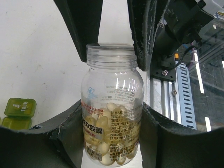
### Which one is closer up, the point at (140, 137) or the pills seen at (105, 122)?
pills seen at (105, 122)

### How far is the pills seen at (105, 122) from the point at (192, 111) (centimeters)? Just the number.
30.7

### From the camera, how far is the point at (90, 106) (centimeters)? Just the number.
9.5

